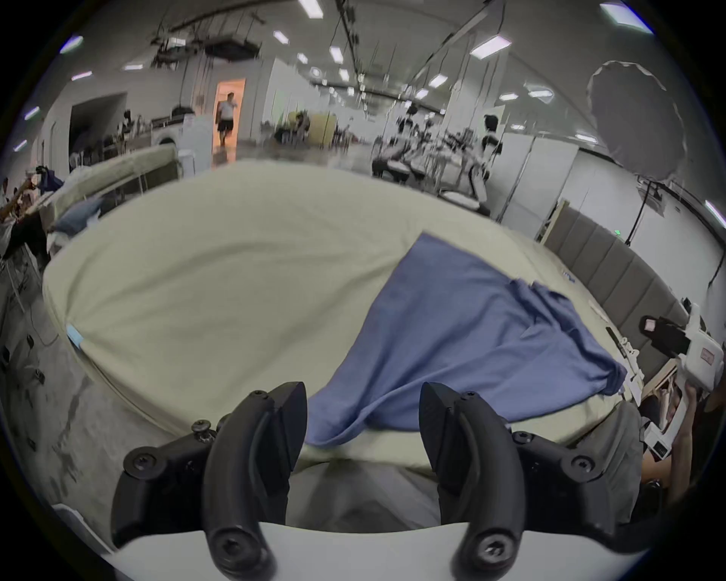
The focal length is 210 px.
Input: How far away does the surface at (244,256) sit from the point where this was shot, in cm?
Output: 27.4
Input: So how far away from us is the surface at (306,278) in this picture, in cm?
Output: 27.0
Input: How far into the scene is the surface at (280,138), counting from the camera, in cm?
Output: 527.6
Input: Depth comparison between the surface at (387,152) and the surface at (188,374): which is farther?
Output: surface at (387,152)
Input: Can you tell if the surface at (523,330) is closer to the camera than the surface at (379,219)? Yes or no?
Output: yes
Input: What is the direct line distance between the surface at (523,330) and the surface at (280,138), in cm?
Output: 750.5
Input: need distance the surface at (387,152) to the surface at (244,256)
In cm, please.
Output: 403.3
